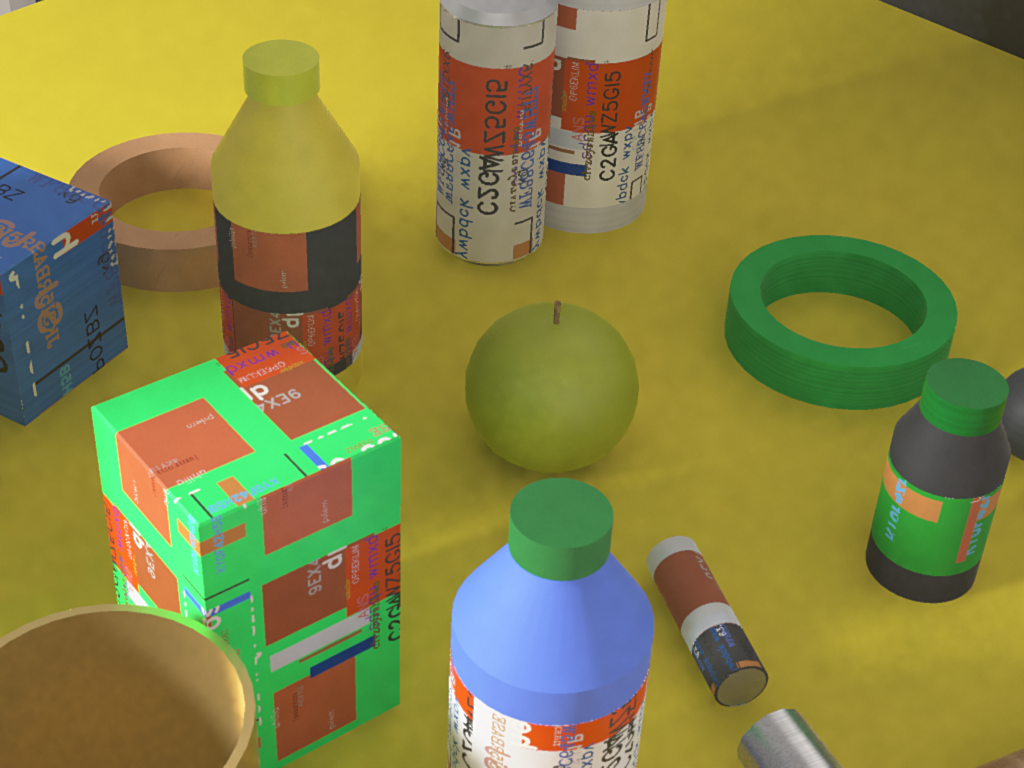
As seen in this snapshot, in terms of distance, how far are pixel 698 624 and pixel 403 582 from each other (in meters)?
0.117

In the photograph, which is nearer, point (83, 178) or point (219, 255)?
point (219, 255)

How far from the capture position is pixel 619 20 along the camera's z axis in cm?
80.5

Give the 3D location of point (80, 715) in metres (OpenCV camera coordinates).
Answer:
(-0.137, 0.106, 0.559)

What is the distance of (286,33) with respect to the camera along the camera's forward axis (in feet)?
3.376

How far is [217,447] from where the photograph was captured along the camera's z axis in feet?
1.784

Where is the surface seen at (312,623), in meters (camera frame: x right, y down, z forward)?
(-0.065, 0.078, 0.574)

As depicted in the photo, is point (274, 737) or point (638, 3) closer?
point (274, 737)

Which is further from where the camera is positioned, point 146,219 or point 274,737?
point 146,219

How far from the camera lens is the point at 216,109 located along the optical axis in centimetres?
95.7

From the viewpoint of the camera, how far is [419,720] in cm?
62.6

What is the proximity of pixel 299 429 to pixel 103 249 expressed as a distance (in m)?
0.232

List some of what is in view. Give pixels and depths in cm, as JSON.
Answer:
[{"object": "can", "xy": [493, 127], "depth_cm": 79.8}, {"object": "box", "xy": [265, 531], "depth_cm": 53.6}]

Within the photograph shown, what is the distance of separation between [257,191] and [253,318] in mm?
63

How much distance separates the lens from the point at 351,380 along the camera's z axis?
76.6 centimetres

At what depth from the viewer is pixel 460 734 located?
544 millimetres

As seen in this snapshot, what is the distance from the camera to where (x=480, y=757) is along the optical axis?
0.539 metres

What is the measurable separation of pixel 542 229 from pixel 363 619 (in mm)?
315
